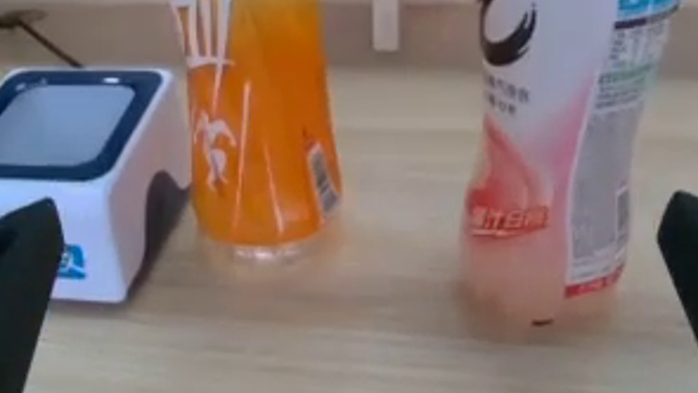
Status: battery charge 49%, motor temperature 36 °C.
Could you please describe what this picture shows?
The picture shows a bottle of orange drink, a pink and white drink bottle and a white boxy device on a light wood-grain surface, with dark gripper fingers at the left and right edges.
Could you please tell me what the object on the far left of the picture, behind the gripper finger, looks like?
It is a white, box-shaped device with a dark-framed panel on top.
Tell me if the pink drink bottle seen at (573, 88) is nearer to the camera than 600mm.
yes
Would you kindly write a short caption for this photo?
Two colourful drink bottles and a white device on a light wooden surface.
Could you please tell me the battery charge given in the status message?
The battery charge is 49%.
